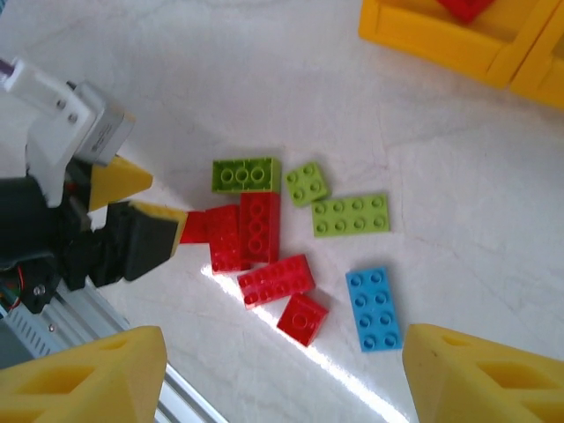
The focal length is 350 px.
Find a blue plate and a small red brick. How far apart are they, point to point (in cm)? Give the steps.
Blue plate: pixel (374, 309), depth ≈ 27.0 cm
Small red brick: pixel (301, 318), depth ≈ 29.0 cm
Gap across the image ≈ 5.7 cm
Depth gap = 29.0 − 27.0 = 2.0 cm
Distance = √(gap across the image² + depth gap²) = √(5.7² + 2.0²) = 6.0 cm
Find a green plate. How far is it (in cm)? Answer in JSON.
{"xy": [351, 213], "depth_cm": 29.2}
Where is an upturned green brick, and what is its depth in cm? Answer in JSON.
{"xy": [246, 174], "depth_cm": 33.0}
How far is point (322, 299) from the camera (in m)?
0.305
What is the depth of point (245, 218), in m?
0.320
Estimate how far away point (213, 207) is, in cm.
35.5
